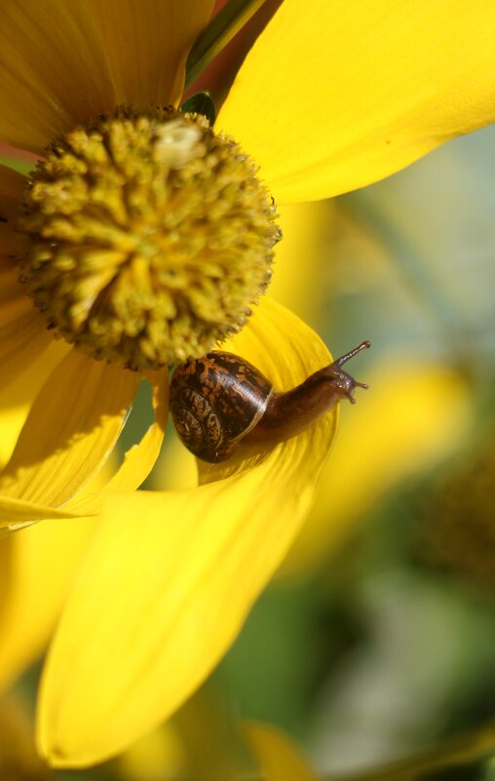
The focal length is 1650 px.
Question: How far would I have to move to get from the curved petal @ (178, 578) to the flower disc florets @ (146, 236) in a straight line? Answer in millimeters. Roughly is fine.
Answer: 24 mm

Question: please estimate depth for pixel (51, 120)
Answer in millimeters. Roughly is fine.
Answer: 122 mm

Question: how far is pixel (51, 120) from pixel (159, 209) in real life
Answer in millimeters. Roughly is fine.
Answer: 12 mm

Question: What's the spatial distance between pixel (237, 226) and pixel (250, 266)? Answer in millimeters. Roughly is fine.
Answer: 3 mm

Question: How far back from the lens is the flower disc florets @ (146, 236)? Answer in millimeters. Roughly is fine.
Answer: 117 mm

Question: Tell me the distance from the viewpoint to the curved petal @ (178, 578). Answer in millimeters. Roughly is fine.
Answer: 112 mm

